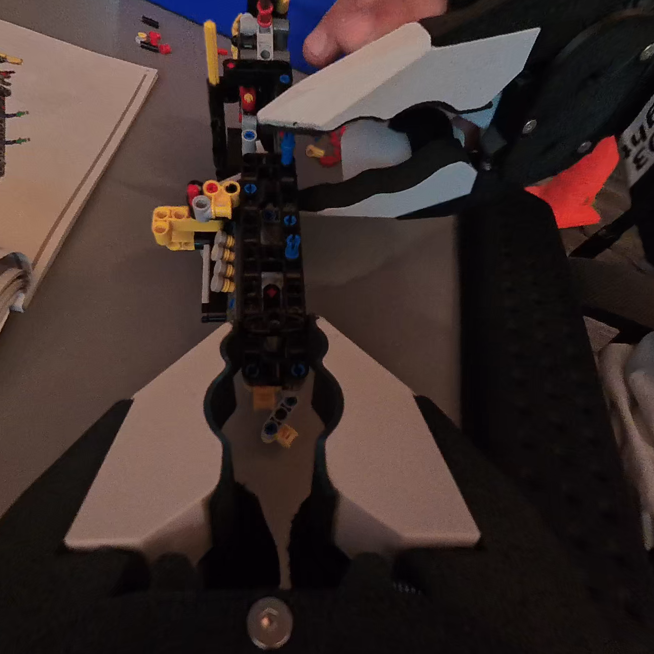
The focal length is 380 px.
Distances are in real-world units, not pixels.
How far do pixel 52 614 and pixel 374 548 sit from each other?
0.051m

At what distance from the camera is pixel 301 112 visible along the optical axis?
15.1 centimetres

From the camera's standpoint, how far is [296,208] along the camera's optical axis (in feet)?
0.528

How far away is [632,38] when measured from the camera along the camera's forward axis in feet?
0.538

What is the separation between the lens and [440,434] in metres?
0.086

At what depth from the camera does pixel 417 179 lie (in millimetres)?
196

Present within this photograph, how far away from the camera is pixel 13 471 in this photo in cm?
13.5

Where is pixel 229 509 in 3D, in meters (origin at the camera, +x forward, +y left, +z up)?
(0.073, 0.020, -0.038)

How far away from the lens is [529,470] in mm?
212

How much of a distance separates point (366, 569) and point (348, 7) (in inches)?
8.04

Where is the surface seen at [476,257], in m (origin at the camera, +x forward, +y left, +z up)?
(0.327, -0.115, 0.052)

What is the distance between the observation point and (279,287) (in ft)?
0.478

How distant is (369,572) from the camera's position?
5.7 cm

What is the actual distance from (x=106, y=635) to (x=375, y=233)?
0.310 m

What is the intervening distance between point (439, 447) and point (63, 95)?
1.165 ft

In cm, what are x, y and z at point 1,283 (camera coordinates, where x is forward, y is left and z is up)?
(15.5, 14.5, 1.9)
